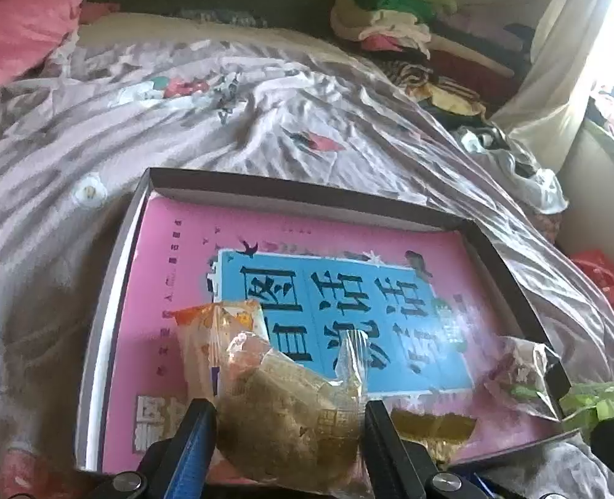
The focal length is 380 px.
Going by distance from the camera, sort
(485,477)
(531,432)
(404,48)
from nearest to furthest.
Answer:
(485,477), (531,432), (404,48)

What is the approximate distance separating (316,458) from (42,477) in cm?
11.9

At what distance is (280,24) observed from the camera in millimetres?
1696

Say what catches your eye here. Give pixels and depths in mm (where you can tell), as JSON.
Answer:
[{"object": "orange packet", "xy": [207, 345]}, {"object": "shallow tray", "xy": [101, 345], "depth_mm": 164}, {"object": "gold packet", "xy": [433, 429], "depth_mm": 126}, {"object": "clear-wrapped brown pastry", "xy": [290, 418]}]

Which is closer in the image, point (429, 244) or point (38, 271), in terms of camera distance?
point (38, 271)

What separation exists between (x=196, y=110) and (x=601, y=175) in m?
1.704

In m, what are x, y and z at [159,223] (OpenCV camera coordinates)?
(-0.104, -0.021, 0.258)

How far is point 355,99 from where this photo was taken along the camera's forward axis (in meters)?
0.712

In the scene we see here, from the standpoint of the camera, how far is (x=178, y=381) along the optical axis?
0.177 meters

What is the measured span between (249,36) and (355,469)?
1388mm

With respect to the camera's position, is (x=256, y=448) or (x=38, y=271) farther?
(x=38, y=271)

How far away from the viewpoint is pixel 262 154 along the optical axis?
414mm

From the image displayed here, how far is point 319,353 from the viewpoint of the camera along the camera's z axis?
0.708 ft

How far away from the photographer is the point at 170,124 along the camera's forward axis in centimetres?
40.1

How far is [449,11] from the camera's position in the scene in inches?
57.16

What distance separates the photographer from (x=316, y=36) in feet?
5.791

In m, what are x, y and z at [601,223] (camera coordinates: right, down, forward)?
(1.289, -0.176, 1.303)

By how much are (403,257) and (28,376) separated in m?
0.285
